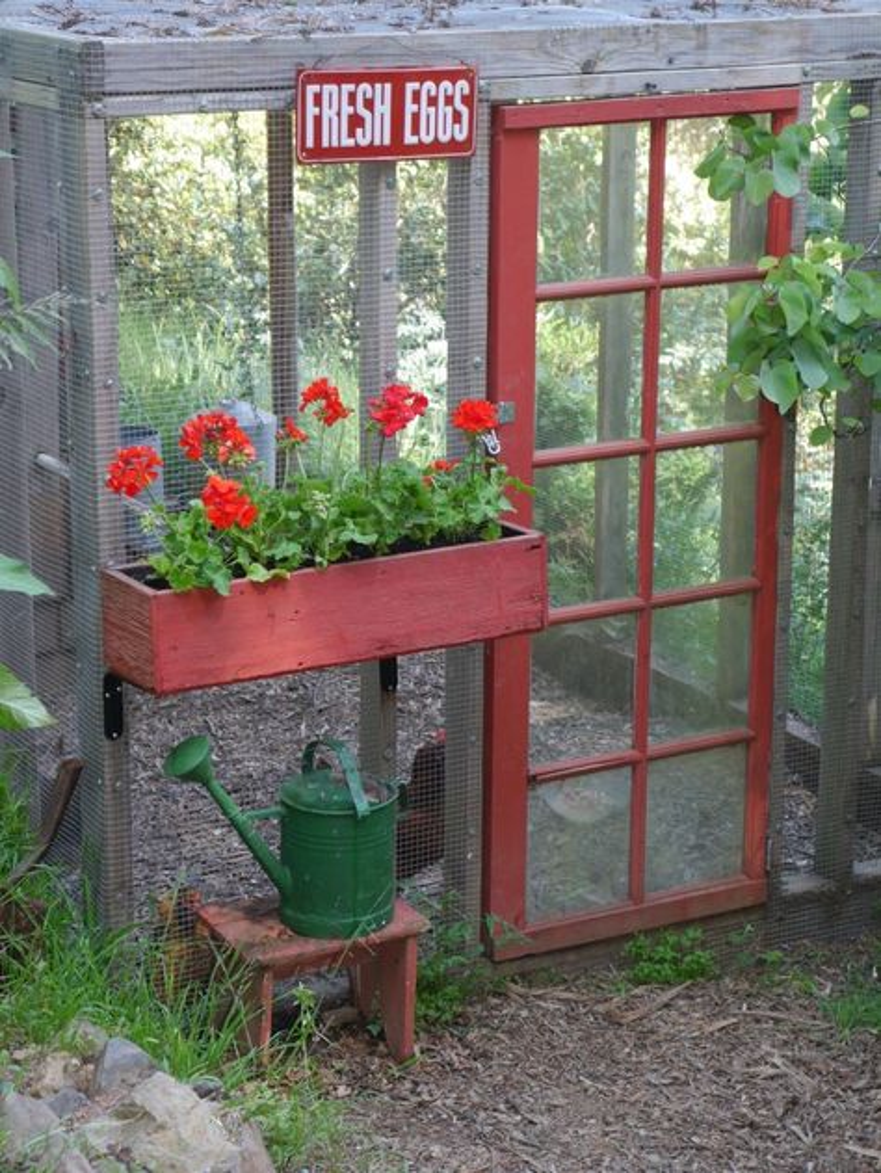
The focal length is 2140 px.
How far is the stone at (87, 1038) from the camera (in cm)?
423.8
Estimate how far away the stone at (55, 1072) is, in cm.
415.2
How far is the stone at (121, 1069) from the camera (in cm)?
412.5
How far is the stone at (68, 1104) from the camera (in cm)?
400.8
